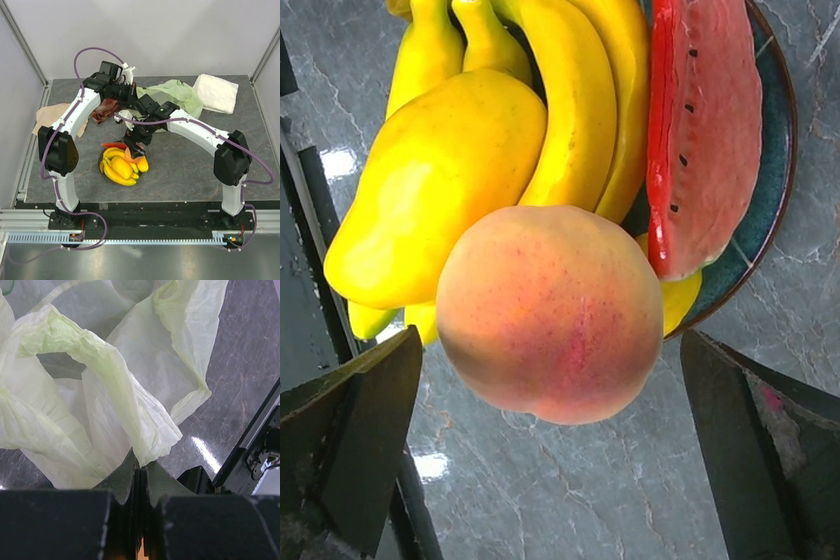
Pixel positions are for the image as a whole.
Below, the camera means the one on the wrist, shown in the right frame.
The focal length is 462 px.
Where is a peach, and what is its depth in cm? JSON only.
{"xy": [550, 313], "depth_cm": 13.8}
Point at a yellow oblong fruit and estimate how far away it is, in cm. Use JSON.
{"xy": [443, 172], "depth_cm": 17.5}
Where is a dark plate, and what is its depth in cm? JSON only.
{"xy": [771, 207], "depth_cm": 21.3}
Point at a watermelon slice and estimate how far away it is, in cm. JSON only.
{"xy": [706, 125], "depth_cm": 17.9}
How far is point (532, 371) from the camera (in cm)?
14.1
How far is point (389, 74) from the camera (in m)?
0.277
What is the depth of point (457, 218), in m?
0.181
